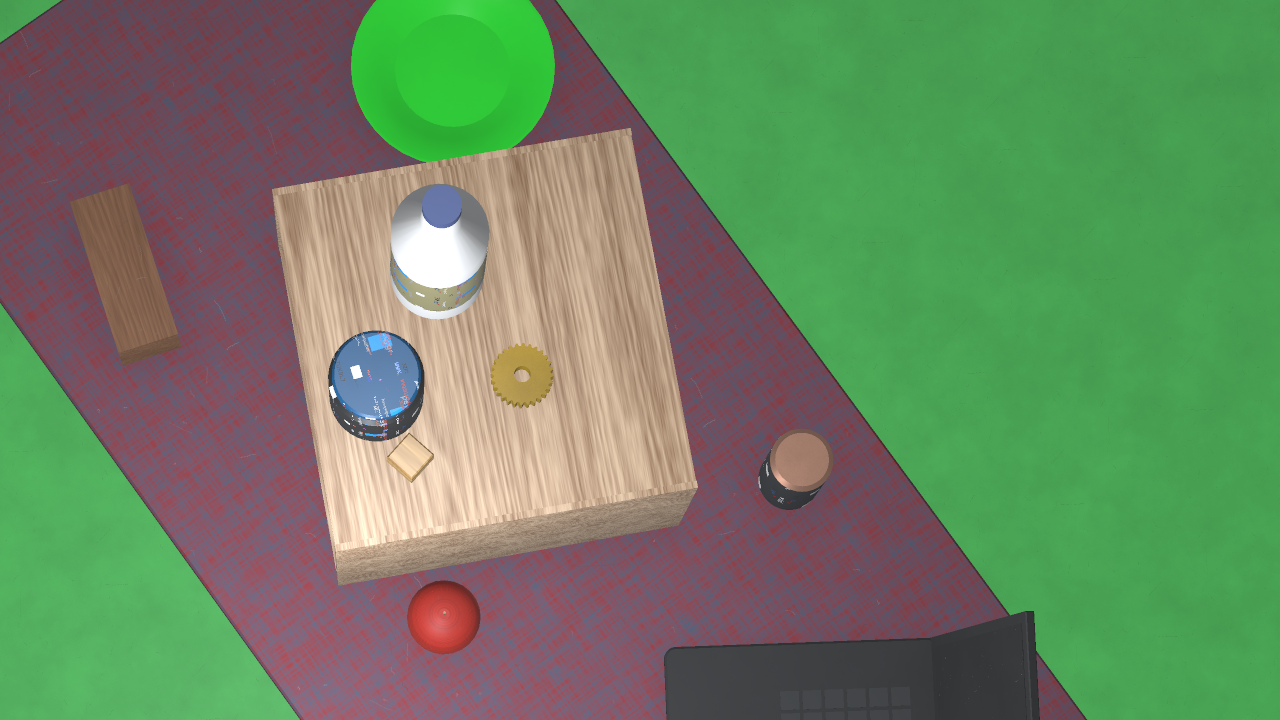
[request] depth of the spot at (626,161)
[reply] Depth: 397 cm.
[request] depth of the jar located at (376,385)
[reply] Depth: 381 cm.
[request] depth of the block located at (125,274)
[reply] Depth: 412 cm.
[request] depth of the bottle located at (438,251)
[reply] Depth: 373 cm.
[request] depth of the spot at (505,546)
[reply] Depth: 410 cm.
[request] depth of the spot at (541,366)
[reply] Depth: 392 cm.
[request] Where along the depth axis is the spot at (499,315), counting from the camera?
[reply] Its depth is about 395 cm.
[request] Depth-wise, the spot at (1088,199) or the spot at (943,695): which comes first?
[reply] The spot at (943,695), I think.
